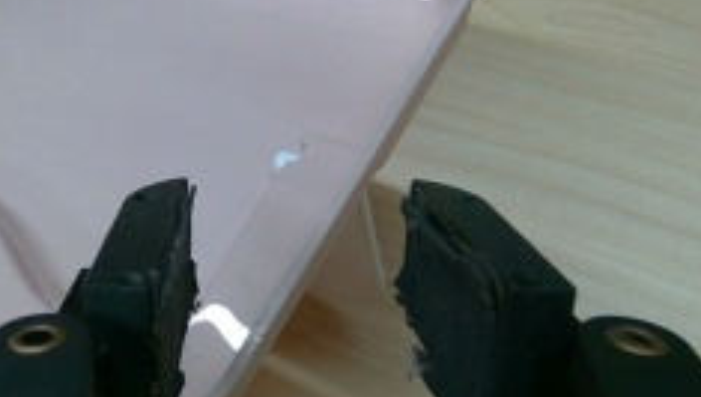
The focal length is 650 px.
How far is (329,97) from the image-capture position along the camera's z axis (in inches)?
6.49

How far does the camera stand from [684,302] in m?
0.218

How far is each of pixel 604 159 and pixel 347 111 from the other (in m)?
0.121

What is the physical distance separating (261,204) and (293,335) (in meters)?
0.101

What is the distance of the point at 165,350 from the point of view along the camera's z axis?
0.074m

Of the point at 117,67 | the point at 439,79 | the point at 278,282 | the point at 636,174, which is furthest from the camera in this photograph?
the point at 439,79

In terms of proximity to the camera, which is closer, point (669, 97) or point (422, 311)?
point (422, 311)

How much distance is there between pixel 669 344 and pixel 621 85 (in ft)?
0.661

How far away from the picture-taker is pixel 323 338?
0.226m

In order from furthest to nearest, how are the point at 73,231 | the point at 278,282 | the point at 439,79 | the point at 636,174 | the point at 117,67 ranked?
1. the point at 439,79
2. the point at 636,174
3. the point at 117,67
4. the point at 73,231
5. the point at 278,282

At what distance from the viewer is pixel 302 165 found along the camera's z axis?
5.65 inches

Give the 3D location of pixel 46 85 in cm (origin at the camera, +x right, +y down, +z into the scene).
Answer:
(-9.0, -3.4, 18.1)

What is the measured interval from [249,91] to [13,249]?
7.2 centimetres

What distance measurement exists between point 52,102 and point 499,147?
0.159m

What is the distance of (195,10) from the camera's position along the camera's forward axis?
19.1 cm

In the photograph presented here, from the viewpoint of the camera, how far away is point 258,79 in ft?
0.565

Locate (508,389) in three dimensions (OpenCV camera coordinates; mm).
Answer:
(17, 22, 78)

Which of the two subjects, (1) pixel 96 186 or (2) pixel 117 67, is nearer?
(1) pixel 96 186

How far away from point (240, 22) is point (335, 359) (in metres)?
0.115

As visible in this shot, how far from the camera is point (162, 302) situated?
0.241ft

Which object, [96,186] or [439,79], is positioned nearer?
[96,186]

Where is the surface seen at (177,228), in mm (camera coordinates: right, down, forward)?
(-23, 4, 85)

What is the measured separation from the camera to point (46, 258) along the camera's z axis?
0.144m
